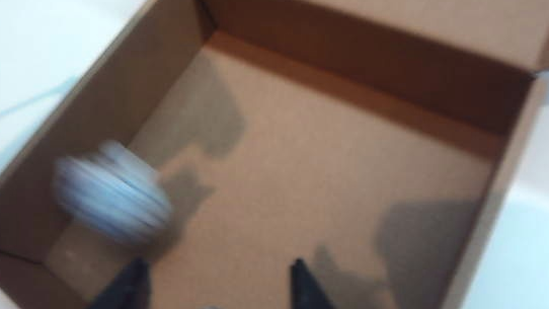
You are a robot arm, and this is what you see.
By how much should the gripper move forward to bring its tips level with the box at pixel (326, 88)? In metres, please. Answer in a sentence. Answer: For the fingertips to be even with the box at pixel (326, 88), the arm must advance 0.181 m.
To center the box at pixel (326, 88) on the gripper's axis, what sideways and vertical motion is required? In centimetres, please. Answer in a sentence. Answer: Aligning the claw with the box at pixel (326, 88) in the tool frame takes 4.2 cm right and 6.0 cm down.
